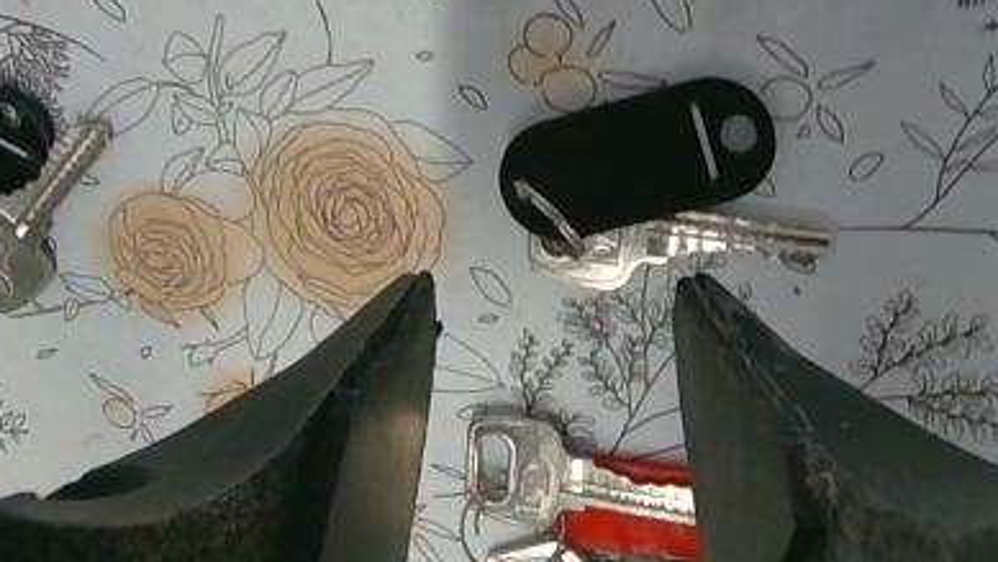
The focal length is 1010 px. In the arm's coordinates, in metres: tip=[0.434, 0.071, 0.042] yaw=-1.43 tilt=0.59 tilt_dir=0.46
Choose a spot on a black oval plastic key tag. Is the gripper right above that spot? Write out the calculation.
Black oval plastic key tag: pixel (668, 152)
Where the gripper would land: (593, 217)
Offset right in the image ~ 0.012 m
Offset up in the image ~ 0.013 m
Image right, in the arm's axes = (cos(yaw), sin(yaw)) = (cos(-1.43), sin(-1.43)) = (0.140, -0.990)
Image up, in the arm's axes = (-sin(yaw), cos(yaw)) = (0.990, 0.140)
Move = offset right * image right + offset up * image up = 0.012 * (0.140, -0.990) + 0.013 * (0.990, 0.140) = (0.015, -0.010) m
Goal = tip + move = (0.434, 0.071) + (0.015, -0.010) = (0.449, 0.061) m
Distance to move = sqrt(0.015**2 + (-0.010)**2) = 0.018 m
Lined up (within 0.02 m)? 0.018 < 0.02, so yes
